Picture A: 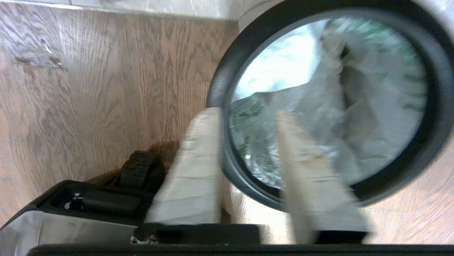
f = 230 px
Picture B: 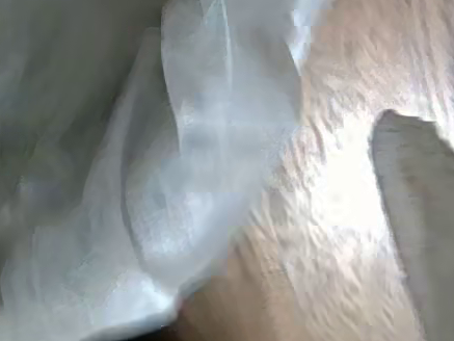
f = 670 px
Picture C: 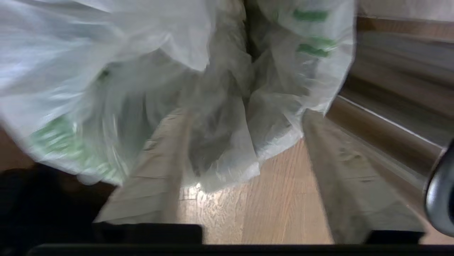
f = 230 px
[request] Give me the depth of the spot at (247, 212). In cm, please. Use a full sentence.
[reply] The estimated depth of the spot at (247, 212) from the camera is 61.8 cm.
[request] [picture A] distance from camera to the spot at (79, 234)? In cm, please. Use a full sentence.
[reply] The spot at (79, 234) appears at a camera distance of 37.8 cm.
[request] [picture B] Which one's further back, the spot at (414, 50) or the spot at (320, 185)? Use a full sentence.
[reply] Between the spot at (414, 50) and the spot at (320, 185), the more distant from the lens is the spot at (320, 185).
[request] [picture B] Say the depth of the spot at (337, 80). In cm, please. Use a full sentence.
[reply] In camera coordinates, the spot at (337, 80) has a depth of 47.3 cm.
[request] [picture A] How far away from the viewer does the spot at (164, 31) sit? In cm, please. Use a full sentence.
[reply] The image puts the spot at (164, 31) at a depth of 47.9 cm.
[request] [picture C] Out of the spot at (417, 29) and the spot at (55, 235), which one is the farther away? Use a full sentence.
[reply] Comparing how far the spot at (417, 29) and the spot at (55, 235) are from the camera, the farther is the spot at (417, 29).
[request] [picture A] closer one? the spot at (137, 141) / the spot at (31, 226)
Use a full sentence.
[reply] Of the spot at (137, 141) and the spot at (31, 226), nearest the camera position is the spot at (31, 226).
